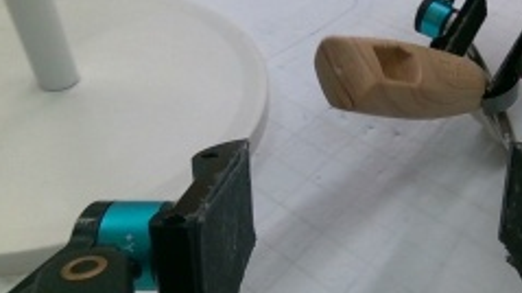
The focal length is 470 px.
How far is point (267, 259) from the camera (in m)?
0.187
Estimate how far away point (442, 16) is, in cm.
19.7
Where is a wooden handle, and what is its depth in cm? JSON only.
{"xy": [429, 81], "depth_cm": 14.7}
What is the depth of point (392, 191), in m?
0.220
